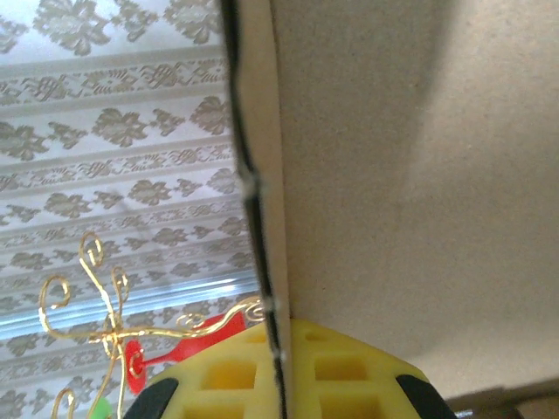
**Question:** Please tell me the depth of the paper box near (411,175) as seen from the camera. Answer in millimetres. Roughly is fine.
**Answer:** 104 mm

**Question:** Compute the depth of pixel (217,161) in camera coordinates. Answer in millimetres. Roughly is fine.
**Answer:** 563 mm

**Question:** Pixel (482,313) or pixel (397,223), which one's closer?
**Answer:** pixel (397,223)

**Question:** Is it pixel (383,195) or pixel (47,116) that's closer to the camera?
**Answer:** pixel (383,195)

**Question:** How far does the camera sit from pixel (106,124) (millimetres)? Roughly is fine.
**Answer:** 466 mm

